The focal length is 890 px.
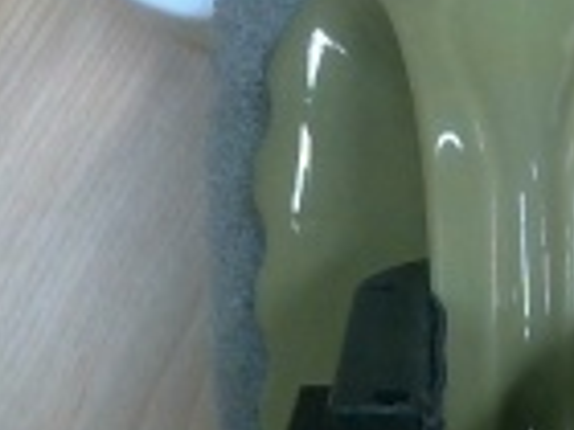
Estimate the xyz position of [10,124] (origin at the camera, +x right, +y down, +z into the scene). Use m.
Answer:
(-0.059, -0.019, 0.210)

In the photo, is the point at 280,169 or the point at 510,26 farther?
the point at 280,169

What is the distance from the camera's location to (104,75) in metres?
0.207

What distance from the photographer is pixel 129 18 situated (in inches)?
8.13

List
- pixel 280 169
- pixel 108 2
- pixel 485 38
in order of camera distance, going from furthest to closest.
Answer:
pixel 108 2 → pixel 280 169 → pixel 485 38

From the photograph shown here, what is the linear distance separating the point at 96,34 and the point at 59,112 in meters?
0.019

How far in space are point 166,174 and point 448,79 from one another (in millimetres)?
117

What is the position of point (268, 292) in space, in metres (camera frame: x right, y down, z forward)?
(-0.002, 0.011, 0.125)

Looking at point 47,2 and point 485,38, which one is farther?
point 47,2

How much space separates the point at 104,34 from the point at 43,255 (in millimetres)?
50

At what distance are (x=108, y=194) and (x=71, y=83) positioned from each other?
0.025 metres

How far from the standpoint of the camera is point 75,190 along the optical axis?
0.678 ft

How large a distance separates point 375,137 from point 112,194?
0.345 ft

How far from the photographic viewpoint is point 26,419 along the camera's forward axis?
0.206 meters

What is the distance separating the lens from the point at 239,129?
0.134 m

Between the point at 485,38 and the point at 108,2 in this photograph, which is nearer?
the point at 485,38

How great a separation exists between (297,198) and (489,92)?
0.033 m

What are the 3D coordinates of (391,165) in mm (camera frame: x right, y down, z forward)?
(13, -6, 111)

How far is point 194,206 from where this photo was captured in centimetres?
20.2

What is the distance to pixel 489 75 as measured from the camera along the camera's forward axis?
0.095 metres

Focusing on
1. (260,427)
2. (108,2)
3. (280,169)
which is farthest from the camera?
(108,2)

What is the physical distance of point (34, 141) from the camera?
20.9 centimetres

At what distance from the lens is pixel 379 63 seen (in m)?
0.110
